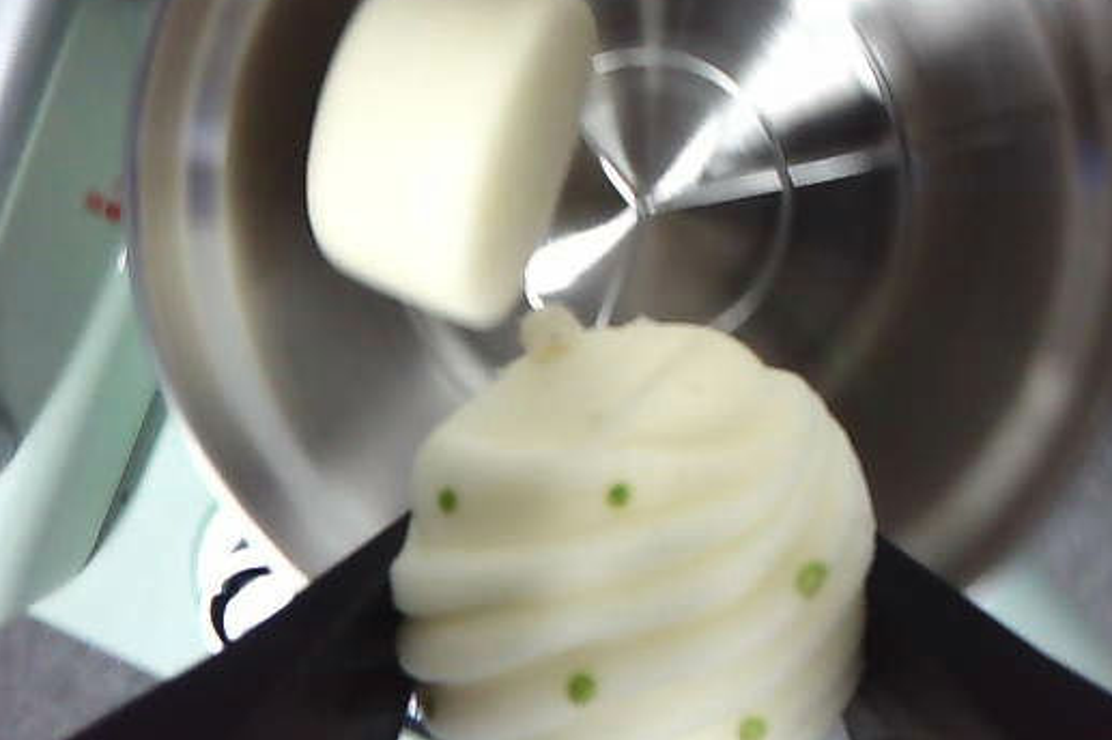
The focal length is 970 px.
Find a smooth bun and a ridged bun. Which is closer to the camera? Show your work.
Smooth bun: pixel (446, 140), depth: about 15.4 cm
Ridged bun: pixel (633, 564), depth: about 9.1 cm
Comparison: 9.1 < 15.4
Answer: ridged bun
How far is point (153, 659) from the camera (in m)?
0.251
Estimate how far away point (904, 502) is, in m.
0.166
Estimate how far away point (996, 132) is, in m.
0.165
